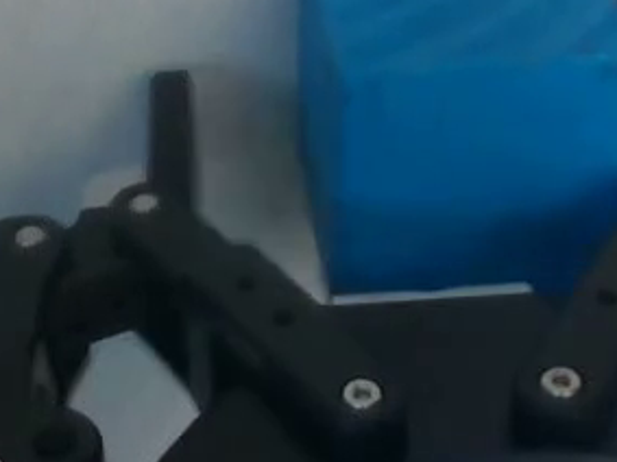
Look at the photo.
Estimate depth: the spot at 386,33. Give it in mm.

194 millimeters

Need depth of the spot at 262,94 from the camera. Give it in mm.

257 millimeters

How far is the spot at 365,114 from the spot at 262,94? Give it in mm.

74 millimeters

